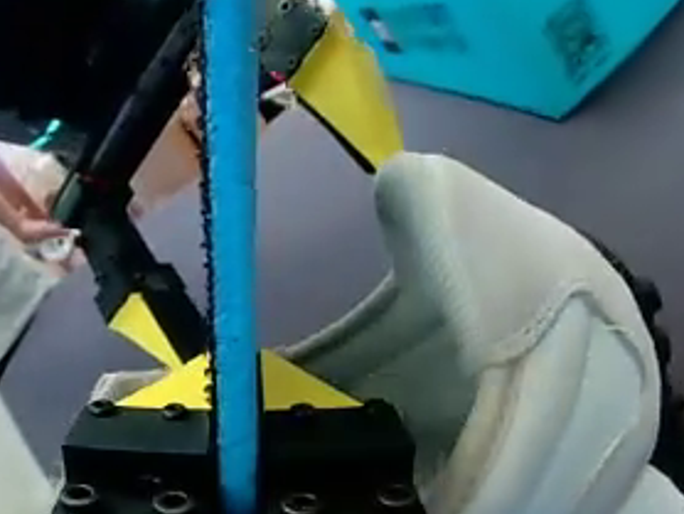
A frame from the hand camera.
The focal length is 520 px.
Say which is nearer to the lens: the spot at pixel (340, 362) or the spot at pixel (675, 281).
the spot at pixel (340, 362)
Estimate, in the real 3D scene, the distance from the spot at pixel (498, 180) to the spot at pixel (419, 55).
about 0.204 meters
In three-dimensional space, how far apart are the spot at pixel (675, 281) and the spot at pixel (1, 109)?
about 0.267 meters
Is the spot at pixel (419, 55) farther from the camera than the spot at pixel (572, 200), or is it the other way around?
the spot at pixel (419, 55)
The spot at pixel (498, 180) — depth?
about 0.305 meters
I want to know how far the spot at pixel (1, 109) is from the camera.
about 0.158 meters
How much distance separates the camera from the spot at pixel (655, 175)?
about 0.217 meters
